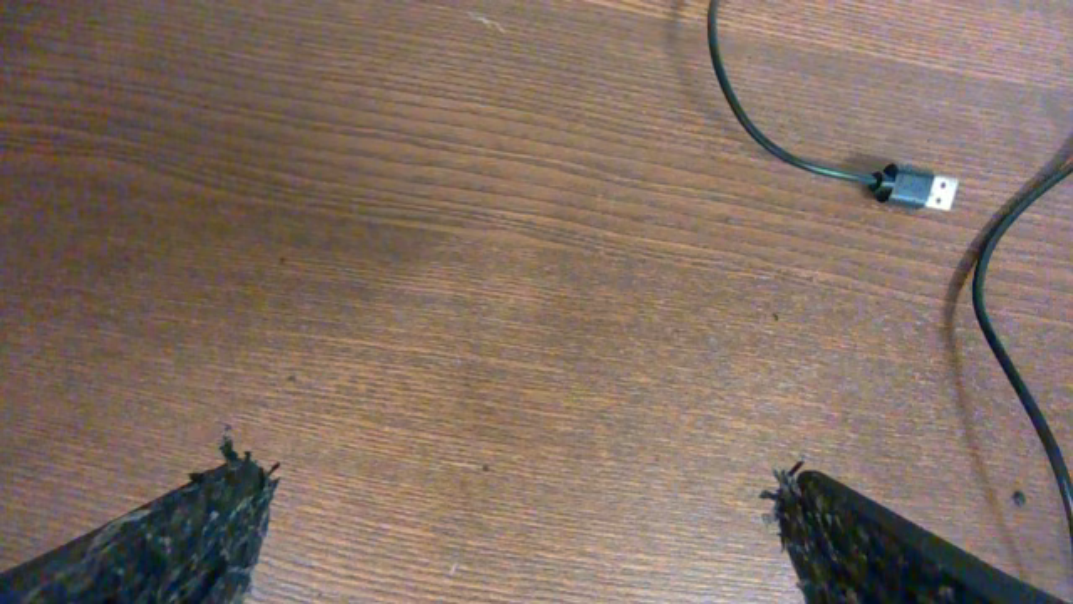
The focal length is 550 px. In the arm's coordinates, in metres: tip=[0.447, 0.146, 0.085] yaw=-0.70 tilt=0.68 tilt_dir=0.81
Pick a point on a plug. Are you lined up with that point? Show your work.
Plug: at (921, 190)
Going straight down, the gripper lands at: (521, 461)
Gap right in the image ≈ 0.153 m
Gap up in the image ≈ 0.102 m
Image right, in the arm's axes = (cos(yaw), sin(yaw)) = (cos(-0.70), sin(-0.70)) = (0.765, -0.644)
Image up, in the arm's axes = (-sin(yaw), cos(yaw)) = (0.644, 0.765)
Move = gap right × image right + gap up × image up = 0.153 × (0.765, -0.644) + 0.102 × (0.644, 0.765) = (0.183, -0.021) m
Goal = tip + move = (0.447, 0.146) + (0.183, -0.021) = (0.630, 0.125) m
Length of the move = √(0.183² + (-0.021)²) = 0.184 m
Lined up (within 0.02 m)? 0.184 ≥ 0.02, so no
